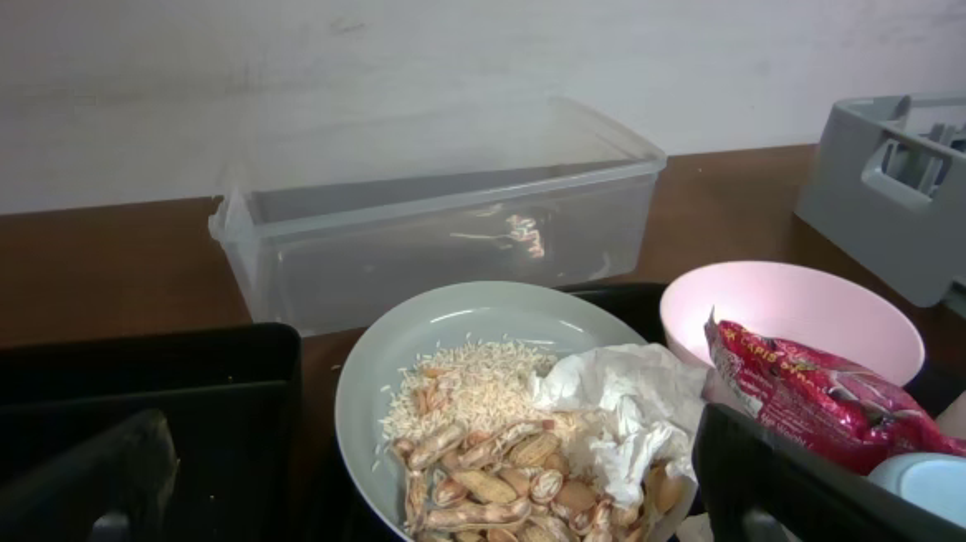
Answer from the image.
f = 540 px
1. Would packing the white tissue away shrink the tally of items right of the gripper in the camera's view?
yes
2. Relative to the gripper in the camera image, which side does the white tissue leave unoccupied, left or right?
left
